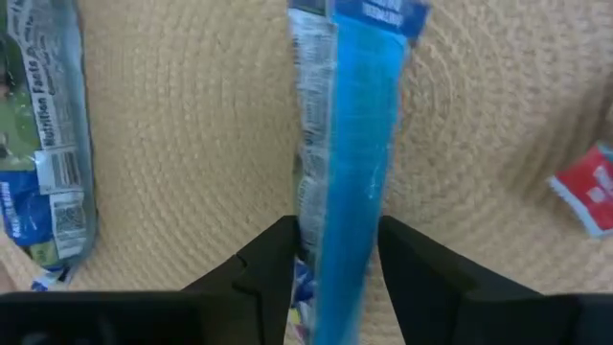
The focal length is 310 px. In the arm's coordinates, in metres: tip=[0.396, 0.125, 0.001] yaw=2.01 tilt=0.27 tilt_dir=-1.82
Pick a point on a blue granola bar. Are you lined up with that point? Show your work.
Blue granola bar: pixel (359, 163)
Going straight down, the gripper lands at: (338, 227)
Gap right in the picture ≈ 0.007 m
Gap up in the picture ≈ 0.025 m
Picture right, in the arm's axes = (cos(yaw), sin(yaw)) = (cos(2.01), sin(2.01)) = (-0.425, 0.905)
Picture up, in the arm's axes = (-sin(yaw), cos(yaw)) = (-0.905, -0.425)
Move = gap right * picture right + gap up * picture up = 0.007 * (-0.425, 0.905) + 0.025 * (-0.905, -0.425) = (-0.026, -0.004) m
Target = tip + move = (0.396, 0.125) + (-0.026, -0.004) = (0.370, 0.121) m
Length of the move = sqrt((-0.026)^2 + (-0.004)^2) = 0.026 m
Lined up (within 0.02 m)? 0.026 >= 0.02, so no
